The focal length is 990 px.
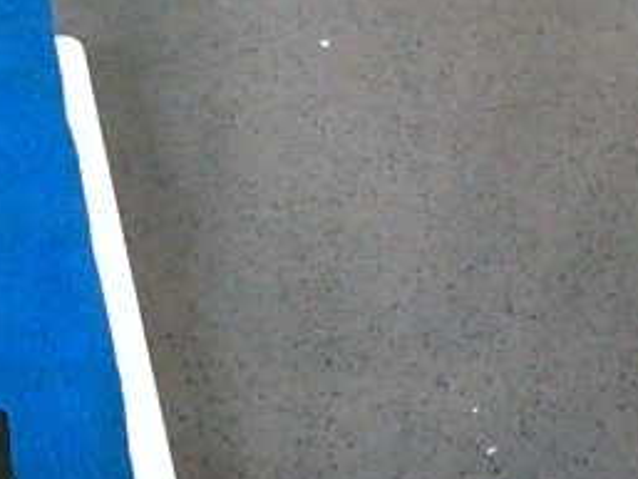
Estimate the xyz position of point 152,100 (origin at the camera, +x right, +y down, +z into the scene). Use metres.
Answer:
(-0.080, -0.067, 0.479)

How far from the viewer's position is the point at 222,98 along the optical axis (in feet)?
1.586

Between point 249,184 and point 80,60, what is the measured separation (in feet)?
0.357

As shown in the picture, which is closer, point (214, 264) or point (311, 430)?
point (311, 430)

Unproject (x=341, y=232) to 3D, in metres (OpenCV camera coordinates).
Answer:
(0.010, -0.003, 0.443)

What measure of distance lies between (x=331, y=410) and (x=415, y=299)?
6.5 cm

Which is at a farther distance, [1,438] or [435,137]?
[435,137]

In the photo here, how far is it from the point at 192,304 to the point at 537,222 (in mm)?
162

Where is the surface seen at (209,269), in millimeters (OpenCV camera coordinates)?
(-47, 13, 427)

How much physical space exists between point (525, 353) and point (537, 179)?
0.094m

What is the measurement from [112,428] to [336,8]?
0.326 meters

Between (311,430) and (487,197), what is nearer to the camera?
(311,430)

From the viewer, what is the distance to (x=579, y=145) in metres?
0.483

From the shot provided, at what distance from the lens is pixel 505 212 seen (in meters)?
0.457

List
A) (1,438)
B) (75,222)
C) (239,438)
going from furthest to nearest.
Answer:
(239,438) > (75,222) > (1,438)

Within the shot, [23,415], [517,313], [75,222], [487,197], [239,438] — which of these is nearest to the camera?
[23,415]

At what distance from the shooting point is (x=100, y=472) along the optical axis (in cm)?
24.3

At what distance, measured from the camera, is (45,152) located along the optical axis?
0.969 feet

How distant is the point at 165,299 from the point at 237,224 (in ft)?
0.161

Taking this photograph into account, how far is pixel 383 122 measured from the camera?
0.482m

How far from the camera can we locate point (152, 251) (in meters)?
0.429

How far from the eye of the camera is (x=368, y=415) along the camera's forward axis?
1.291ft

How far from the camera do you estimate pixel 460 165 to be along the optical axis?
470mm
